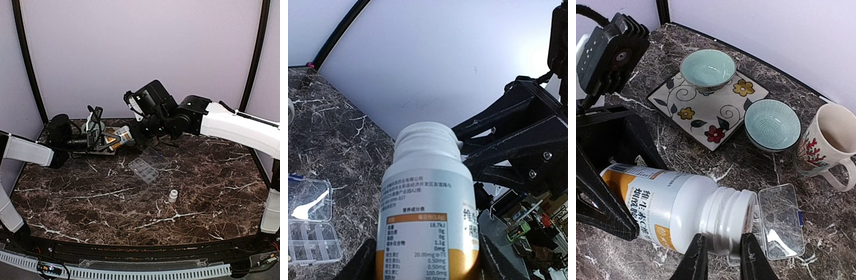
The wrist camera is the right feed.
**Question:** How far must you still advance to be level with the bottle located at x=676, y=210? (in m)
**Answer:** About 0.007 m

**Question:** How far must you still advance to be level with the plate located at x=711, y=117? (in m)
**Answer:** About 0.338 m

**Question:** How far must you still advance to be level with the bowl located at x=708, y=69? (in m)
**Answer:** About 0.401 m

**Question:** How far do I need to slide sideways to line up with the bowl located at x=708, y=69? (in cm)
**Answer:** Left: 3.5 cm

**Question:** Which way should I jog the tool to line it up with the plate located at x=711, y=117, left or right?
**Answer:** Left

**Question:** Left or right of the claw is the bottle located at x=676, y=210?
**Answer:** Left

